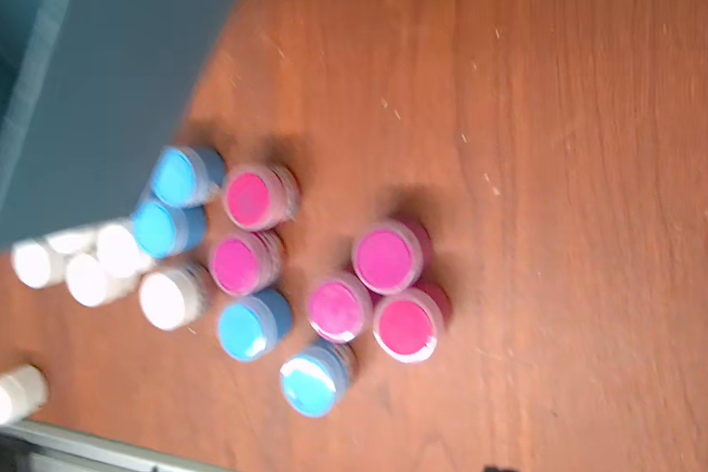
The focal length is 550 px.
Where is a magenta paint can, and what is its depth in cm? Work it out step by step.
Location: (261, 189)
Edges: (224, 197), (299, 197)
Size in the image = 299 − 224 = 75 px
Physical size ≈ 4.3 cm
Distance from the camera = focal length × physical size ÷ size in the image = 550 × 4.3 ÷ 75 = 31.5 cm
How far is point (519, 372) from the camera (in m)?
0.287
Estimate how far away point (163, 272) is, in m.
0.344
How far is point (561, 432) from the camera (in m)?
0.281
